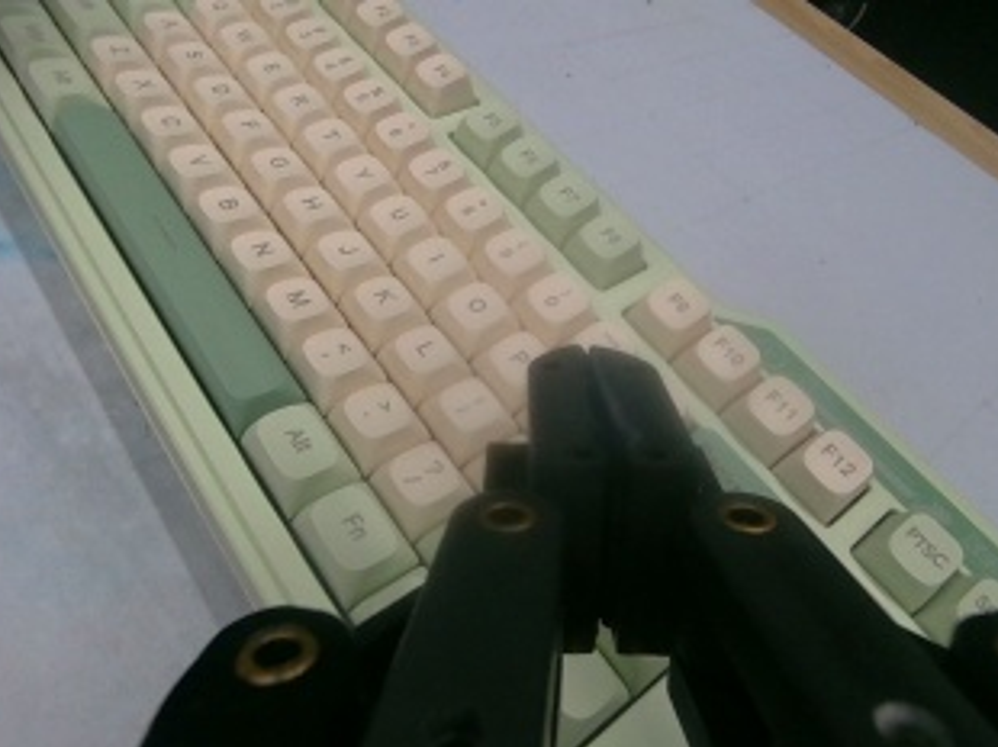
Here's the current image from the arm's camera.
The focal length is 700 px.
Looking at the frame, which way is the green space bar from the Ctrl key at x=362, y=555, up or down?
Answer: up
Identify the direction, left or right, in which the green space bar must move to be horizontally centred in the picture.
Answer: right
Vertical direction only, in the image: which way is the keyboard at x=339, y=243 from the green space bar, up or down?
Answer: up
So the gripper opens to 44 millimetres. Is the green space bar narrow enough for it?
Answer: yep
